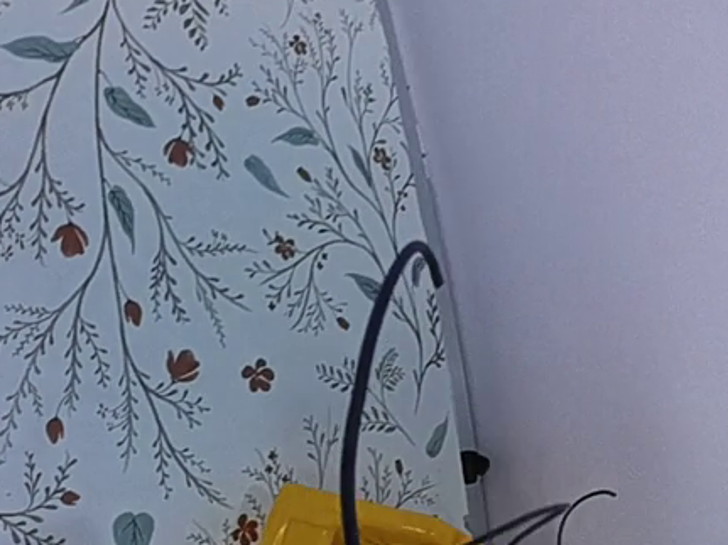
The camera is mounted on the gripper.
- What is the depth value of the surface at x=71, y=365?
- Its depth is about 0.211 m.
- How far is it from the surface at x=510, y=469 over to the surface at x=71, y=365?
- Roughly 0.285 m.
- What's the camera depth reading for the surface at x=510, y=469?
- Around 0.366 m.
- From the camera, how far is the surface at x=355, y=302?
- The surface at x=355, y=302 sits about 0.325 m away.
